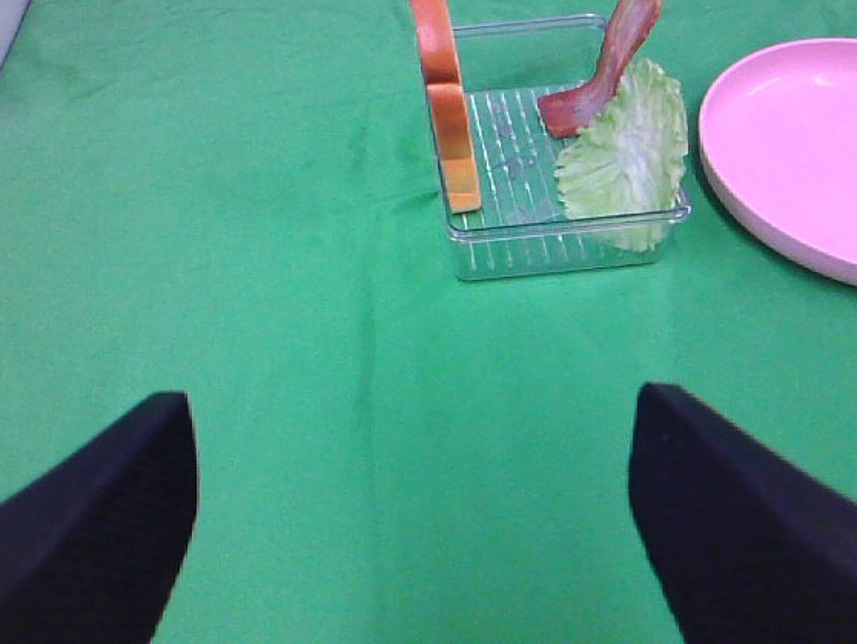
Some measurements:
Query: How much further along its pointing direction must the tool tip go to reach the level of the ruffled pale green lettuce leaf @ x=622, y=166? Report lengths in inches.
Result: 14.0
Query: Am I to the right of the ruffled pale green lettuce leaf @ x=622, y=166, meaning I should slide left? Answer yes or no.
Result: No.
